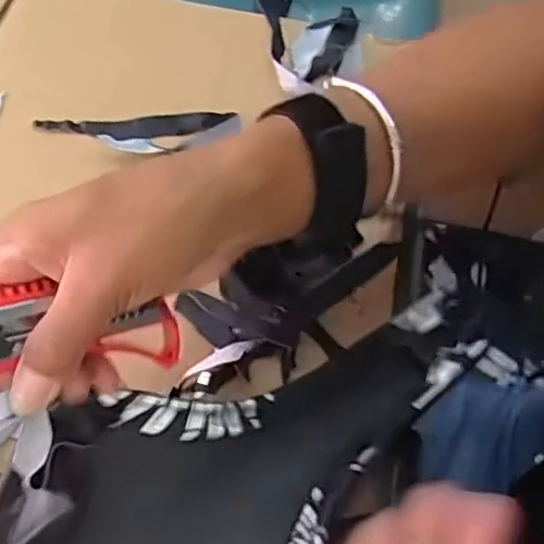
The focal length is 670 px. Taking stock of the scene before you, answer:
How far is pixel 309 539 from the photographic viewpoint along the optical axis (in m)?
0.28

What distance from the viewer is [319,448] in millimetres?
302

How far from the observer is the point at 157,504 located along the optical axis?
29.0 centimetres

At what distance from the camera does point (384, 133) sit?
0.28m

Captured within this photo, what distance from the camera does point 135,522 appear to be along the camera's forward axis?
0.29 meters

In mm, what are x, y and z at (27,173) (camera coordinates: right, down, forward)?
(-148, -59, 375)

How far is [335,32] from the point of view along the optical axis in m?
0.46

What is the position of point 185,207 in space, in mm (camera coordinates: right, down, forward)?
(-32, -24, 233)

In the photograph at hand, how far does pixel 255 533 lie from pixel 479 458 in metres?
0.24

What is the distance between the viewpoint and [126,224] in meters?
0.23

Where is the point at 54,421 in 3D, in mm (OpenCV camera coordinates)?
(-90, 60, 265)

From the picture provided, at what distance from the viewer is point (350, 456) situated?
30.3 centimetres

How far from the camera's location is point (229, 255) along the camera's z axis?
26.5 cm
